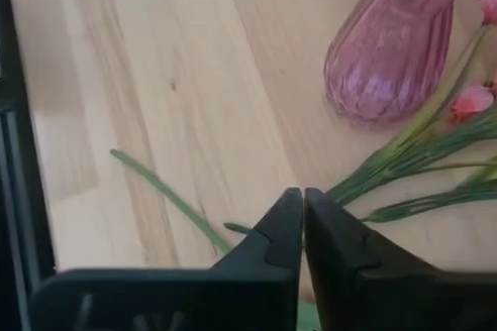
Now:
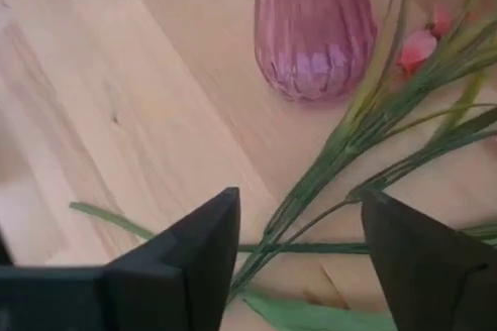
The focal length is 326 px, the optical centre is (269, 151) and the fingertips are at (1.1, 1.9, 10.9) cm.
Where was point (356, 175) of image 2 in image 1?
[384, 198]
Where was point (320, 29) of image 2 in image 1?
[402, 61]
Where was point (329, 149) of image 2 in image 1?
[368, 167]
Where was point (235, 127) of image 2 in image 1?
[284, 125]
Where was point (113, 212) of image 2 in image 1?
[149, 169]
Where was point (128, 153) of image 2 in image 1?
[178, 120]
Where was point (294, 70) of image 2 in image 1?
[361, 88]
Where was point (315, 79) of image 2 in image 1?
[377, 101]
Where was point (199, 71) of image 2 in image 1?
[264, 65]
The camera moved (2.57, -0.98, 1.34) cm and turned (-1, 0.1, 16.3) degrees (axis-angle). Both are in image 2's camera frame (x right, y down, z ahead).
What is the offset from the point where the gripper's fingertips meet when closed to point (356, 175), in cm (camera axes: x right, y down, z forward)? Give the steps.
Same point in image 1: (384, 198)
Lens distortion: small
Corrected for the turn = (384, 198) rotated by (1, -0.1, -16.3) degrees = (391, 158)
Shift in x = 391 - 356 = 35 px
Pixels from centre = 391 - 269 = 122 px
Depth = (focal length × move right - pixels from centre × move ahead) / shift = (326 × 2.57 - 122 × 1.34) / 35 = (837.82 - 163.48) / 35 = 674.34 / 35 = 19.3 cm
Right of the camera = (x - centre x) × depth / focal length = (356 - 269) × 19.3 / 326 = 5.2 cm
Down from the camera = (y - centre y) × depth / focal length = (175 - 151) × 19.3 / 326 = 1.4 cm
Offset = (right, down, depth) - fingertips = (5.2, 1.4, 19.3) - (1.1, 1.9, 10.9) = (4.1, -0.5, 8.4) cm
Is that point where the fingertips would close? no
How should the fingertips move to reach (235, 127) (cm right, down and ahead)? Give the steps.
Same point in image 1: (284, 125)
Lens distortion: small
Corrected for the turn = (284, 125) rotated by (1, -0.1, -16.3) degrees = (275, 116)
Shift in x = 275 - 235 = 40 px
Pixels from centre = 275 - 269 = 6 px
Depth = (focal length × move right - pixels from centre × move ahead) / shift = (326 × 2.57 - 6 × 1.34) / 40 = (837.82 - 8.04) / 40 = 829.78 / 40 = 20.7 cm
Right of the camera = (x - centre x) × depth / focal length = (235 - 269) × 20.7 / 326 = -2.2 cm
Down from the camera = (y - centre y) × depth / focal length = (127 - 151) × 20.7 / 326 = -1.5 cm
Offset = (right, down, depth) - fingertips = (-2.2, -1.5, 20.7) - (1.1, 1.9, 10.9) = (-3.3, -3.4, 9.8) cm
Is that point where the fingertips would close? no
